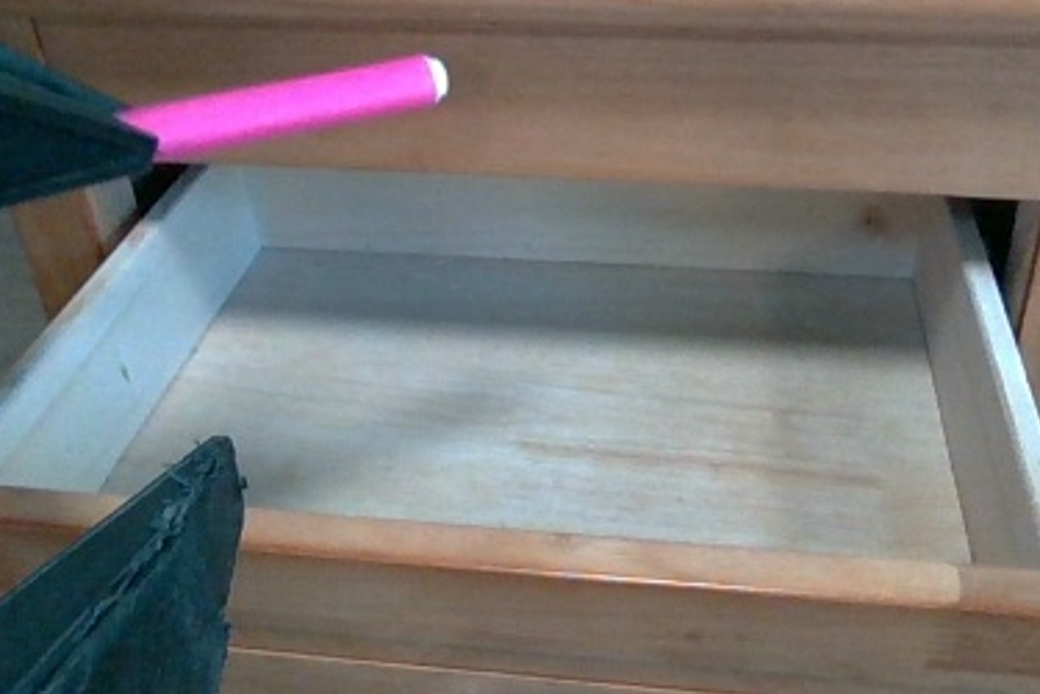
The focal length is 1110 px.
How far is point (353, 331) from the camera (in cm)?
52.0
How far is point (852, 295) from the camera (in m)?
0.53
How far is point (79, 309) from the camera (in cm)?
42.0
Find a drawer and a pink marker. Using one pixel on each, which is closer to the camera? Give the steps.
Drawer: at (653, 489), depth ≈ 43.2 cm
Pink marker: at (203, 123), depth ≈ 27.8 cm
Depths: 27.8 < 43.2
Closer to the camera: pink marker
